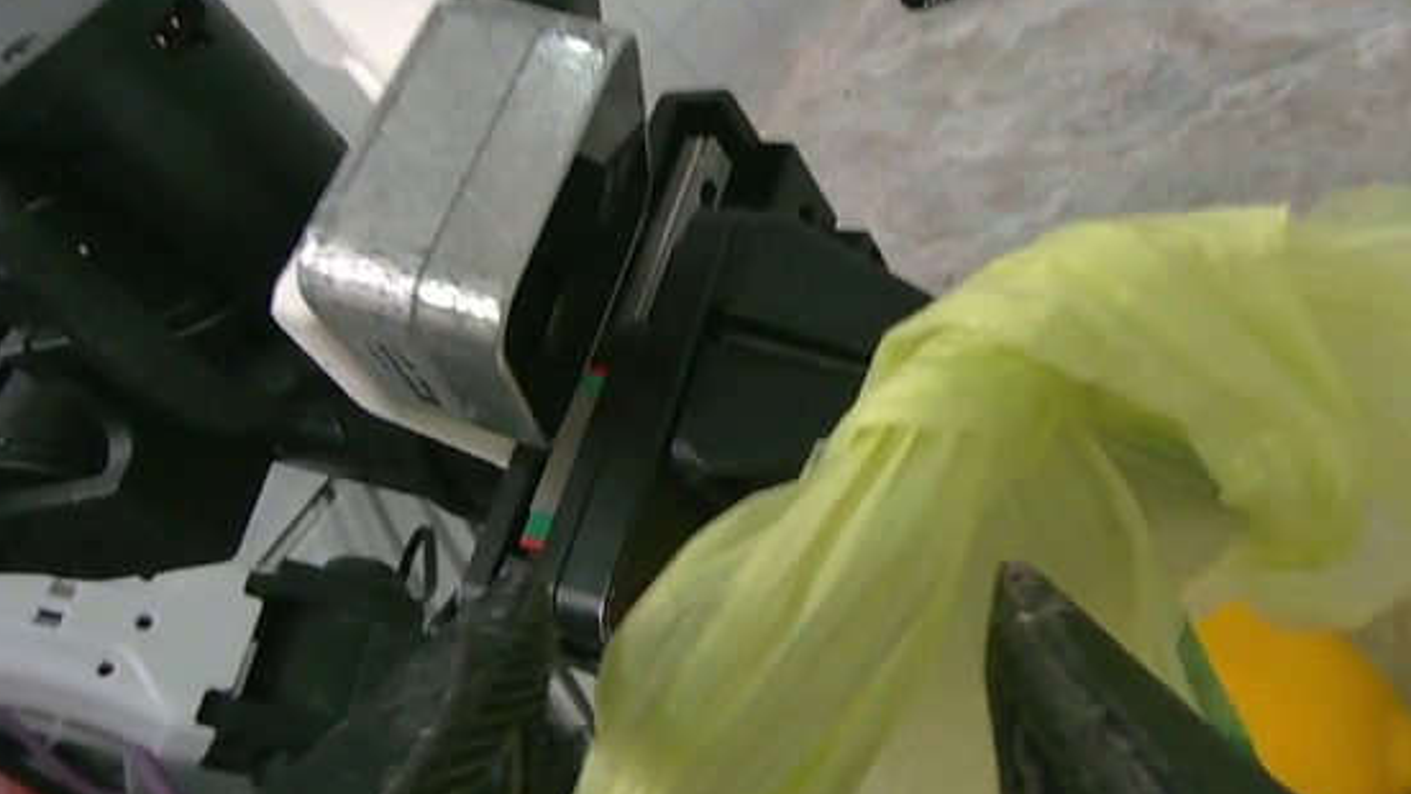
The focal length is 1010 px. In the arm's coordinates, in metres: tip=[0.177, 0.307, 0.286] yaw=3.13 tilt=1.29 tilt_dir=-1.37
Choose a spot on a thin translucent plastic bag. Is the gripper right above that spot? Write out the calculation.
Thin translucent plastic bag: pixel (784, 721)
Spot straight below the gripper: (823, 653)
Error right in the image: about -0.006 m
Error up in the image: about -0.004 m
Image right, in the arm's axes = (cos(yaw), sin(yaw)) = (cos(3.13), sin(3.13)) = (-1.000, 0.012)
Image up, in the arm's axes = (-sin(yaw), cos(yaw)) = (-0.012, -1.000)
Move = error right * image right + error up * image up = -0.006 * (-1.000, 0.012) + (-0.004) * (-0.012, -1.000) = (0.006, 0.004) m
New position = tip + move = (0.177, 0.307) + (0.006, 0.004) = (0.183, 0.311) m
Distance to move = sqrt(0.006^2 + 0.004^2) = 0.007 m
Lined up (within 0.02 m)? 0.007 < 0.02, so yes
